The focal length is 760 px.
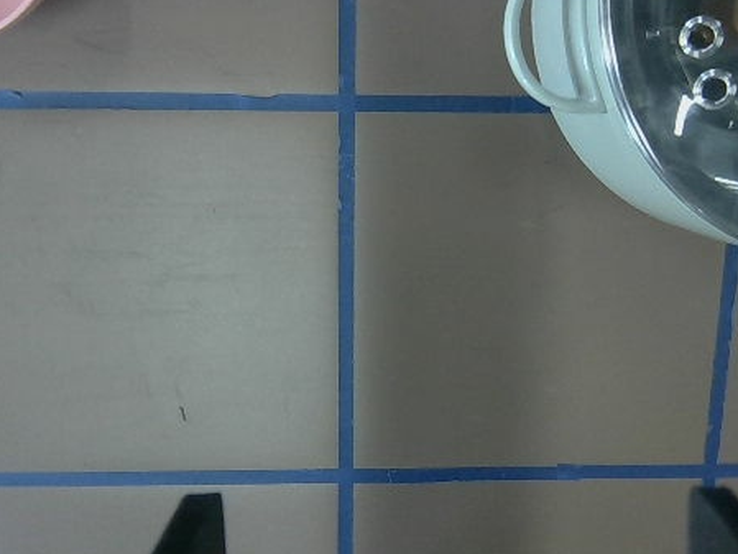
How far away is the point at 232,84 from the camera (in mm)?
435

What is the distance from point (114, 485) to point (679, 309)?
1.229 feet

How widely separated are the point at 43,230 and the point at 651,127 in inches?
13.59

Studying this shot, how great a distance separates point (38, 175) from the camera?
0.448 meters

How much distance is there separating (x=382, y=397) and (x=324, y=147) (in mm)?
161

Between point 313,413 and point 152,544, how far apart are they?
13.9 cm

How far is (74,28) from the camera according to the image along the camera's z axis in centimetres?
42.7

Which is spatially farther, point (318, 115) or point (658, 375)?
point (658, 375)

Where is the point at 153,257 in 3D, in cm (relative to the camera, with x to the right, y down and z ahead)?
(-12.9, -1.2, 46.1)

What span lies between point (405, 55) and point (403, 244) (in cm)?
11.2

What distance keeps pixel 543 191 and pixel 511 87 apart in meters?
0.065

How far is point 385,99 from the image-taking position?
438mm

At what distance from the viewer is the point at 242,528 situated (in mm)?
508

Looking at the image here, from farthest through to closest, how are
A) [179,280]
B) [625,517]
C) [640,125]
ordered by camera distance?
[625,517], [179,280], [640,125]

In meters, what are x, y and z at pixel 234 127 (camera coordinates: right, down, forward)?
(-0.079, -0.087, 0.441)

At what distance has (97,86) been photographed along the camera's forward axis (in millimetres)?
435

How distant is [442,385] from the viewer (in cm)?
48.3

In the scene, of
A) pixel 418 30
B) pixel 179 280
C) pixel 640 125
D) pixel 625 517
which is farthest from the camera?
pixel 625 517

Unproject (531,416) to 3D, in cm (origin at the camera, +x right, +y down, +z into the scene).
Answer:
(10.4, 8.9, 48.9)

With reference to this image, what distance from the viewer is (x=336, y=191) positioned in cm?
45.1

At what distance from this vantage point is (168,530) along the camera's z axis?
0.439ft

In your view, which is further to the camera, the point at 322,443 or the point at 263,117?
the point at 322,443

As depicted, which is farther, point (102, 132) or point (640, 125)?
point (102, 132)
